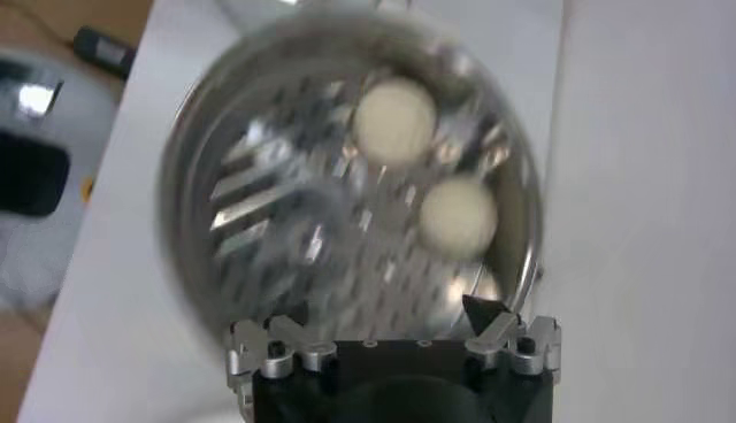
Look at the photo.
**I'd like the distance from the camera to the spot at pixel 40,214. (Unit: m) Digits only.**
0.825

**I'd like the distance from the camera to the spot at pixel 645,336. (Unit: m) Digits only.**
0.540

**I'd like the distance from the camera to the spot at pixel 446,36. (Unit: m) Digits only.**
0.573

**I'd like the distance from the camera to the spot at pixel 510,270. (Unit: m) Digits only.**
0.339

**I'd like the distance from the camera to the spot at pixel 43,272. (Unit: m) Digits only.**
0.820

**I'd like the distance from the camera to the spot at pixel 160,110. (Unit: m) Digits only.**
0.448

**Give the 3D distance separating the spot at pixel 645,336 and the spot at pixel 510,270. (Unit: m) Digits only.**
0.360

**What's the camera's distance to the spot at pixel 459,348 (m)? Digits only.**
0.164

